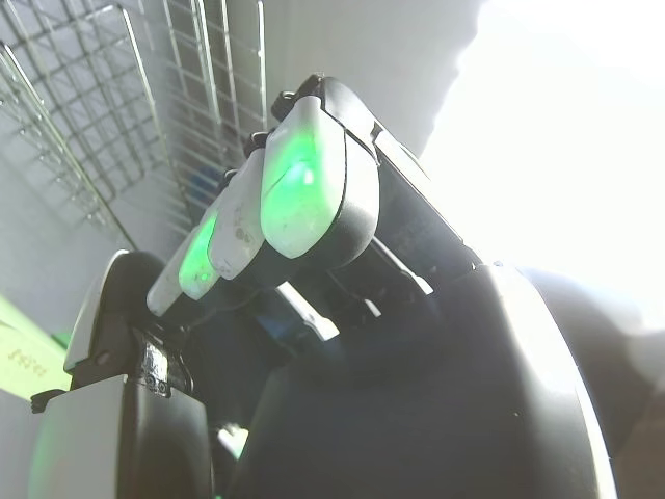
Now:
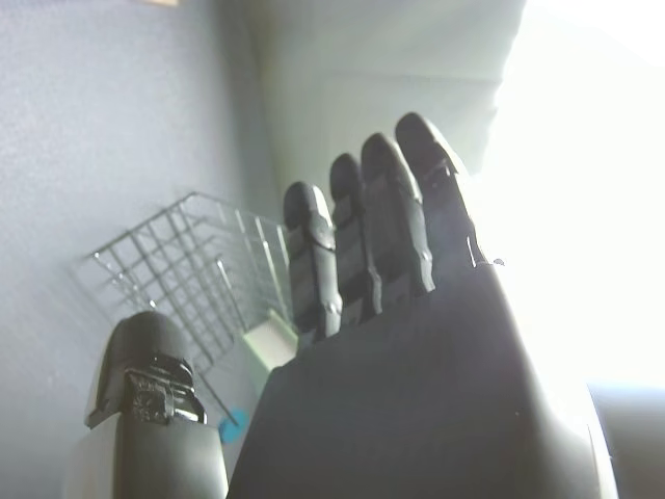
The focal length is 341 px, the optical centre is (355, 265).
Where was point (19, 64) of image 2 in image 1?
out of view
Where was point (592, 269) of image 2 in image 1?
[563, 152]
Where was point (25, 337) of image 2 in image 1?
out of view
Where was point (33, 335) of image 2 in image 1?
out of view
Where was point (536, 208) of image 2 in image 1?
[538, 64]
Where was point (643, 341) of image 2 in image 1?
[574, 235]
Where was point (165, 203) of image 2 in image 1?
out of view
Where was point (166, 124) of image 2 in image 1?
out of view
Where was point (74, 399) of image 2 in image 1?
out of view
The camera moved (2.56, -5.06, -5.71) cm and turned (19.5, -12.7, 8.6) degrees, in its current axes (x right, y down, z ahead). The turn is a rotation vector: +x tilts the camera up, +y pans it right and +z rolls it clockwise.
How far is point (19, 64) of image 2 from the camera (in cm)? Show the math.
Same point in image 1: out of view, so can't triangulate
Estimated depth ≈ 24.8 cm
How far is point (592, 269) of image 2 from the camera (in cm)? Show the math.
Same point in image 1: (563, 152)
Lens distortion: small
Without the rotation = (563, 152) rotated by (-19.5, 12.7, -8.6) degrees = (649, 225)
Disparity in x = 649 − 592 = 57 px
Pixels from centre = 649 − 355 = 294 px
Depth = (focal length × move right − pixels from centre × move ahead) / disparity = (341 × 2.56 − 294 × (-5.71)) / 57 = (872.96 − (-1678.74)) / 57 = 2551.7 / 57 = 44.8 cm
